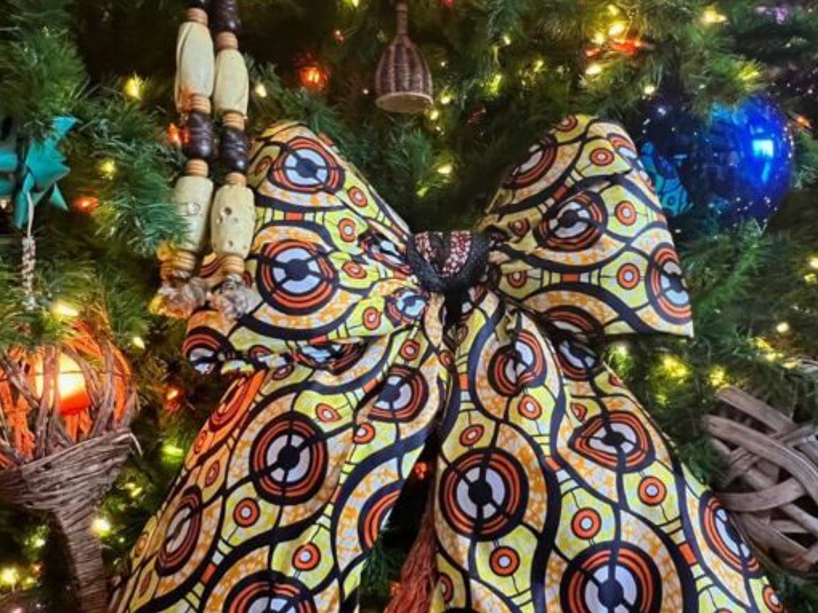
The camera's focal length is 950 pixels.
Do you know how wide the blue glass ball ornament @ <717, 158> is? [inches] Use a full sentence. The blue glass ball ornament @ <717, 158> is roughly 3.0 in across.
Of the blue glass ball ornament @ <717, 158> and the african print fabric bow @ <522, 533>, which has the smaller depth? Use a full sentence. Between the african print fabric bow @ <522, 533> and the blue glass ball ornament @ <717, 158>, the nearer to the camera turns out to be the african print fabric bow.
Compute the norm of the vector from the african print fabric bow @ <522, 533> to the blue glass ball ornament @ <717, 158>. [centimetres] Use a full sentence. The segment joining the african print fabric bow @ <522, 533> and the blue glass ball ornament @ <717, 158> has a length of 27.6 cm.
